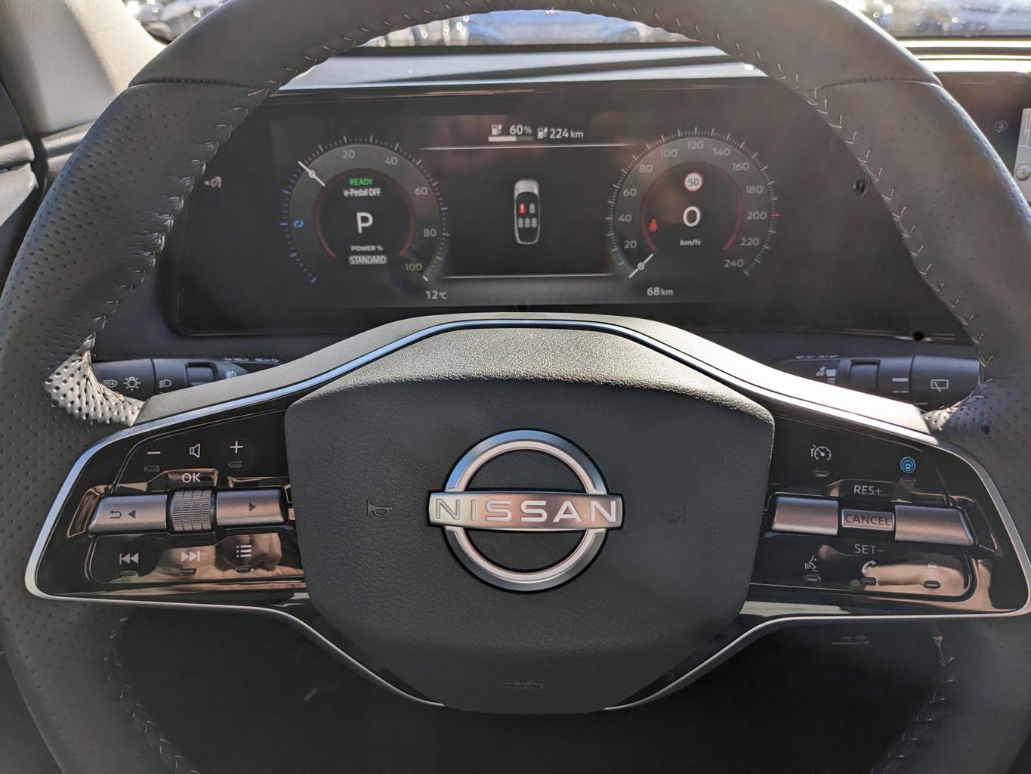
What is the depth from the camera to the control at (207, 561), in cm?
28.7
